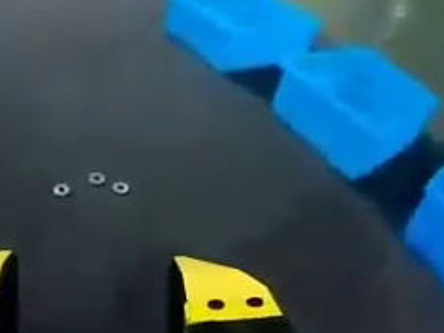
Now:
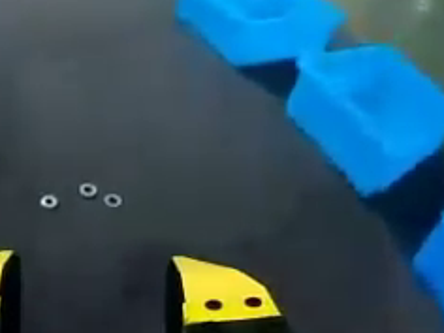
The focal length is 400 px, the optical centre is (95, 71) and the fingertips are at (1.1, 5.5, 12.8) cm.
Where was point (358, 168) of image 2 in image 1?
[344, 156]
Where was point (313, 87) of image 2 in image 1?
[297, 84]
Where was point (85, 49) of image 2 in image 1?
[84, 60]
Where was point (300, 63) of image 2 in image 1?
[283, 65]
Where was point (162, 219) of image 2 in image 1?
[161, 216]
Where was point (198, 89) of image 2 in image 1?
[189, 96]
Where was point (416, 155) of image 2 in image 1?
[398, 143]
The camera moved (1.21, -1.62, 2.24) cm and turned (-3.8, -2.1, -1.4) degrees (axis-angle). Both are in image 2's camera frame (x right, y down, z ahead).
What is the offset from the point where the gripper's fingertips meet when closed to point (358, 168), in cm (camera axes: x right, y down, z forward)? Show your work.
In image 1: (344, 156)
Lens distortion: too large to triangulate
Depth ≈ 24.3 cm
Right of the camera ≈ 19.4 cm
Down from the camera ≈ 7.2 cm
Offset = (right, down, depth) - fingertips = (19.4, 7.2, 24.3) - (1.1, 5.5, 12.8) = (18.3, 1.7, 11.5) cm
Would the fingertips close on that exact spot? no
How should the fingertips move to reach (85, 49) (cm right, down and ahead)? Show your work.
In image 1: (84, 60)
Lens distortion: small
Corrected for the turn = (84, 60) rotated by (3.8, 2.1, 1.4) degrees = (99, 33)
Shift in y = 33 - 49 = -16 px
Pixels from centre = 33 - 71 = -38 px
Depth = (focal length × move down - pixels from centre × move ahead) / shift = (400 × (-1.62) - (-38) × 2.24) / (-16) = (-648 - (-85.12)) / (-16) = -562.88 / (-16) = 35.2 cm
Right of the camera = (x - centre x) × depth / focal length = (85 - 95) × 35.2 / 400 = -0.9 cm
Down from the camera = (y - centre y) × depth / focal length = (49 - 71) × 35.2 / 400 = -1.9 cm
Offset = (right, down, depth) - fingertips = (-0.9, -1.9, 35.2) - (1.1, 5.5, 12.8) = (-2.0, -7.4, 22.4) cm
Would the fingertips close on that exact spot? no
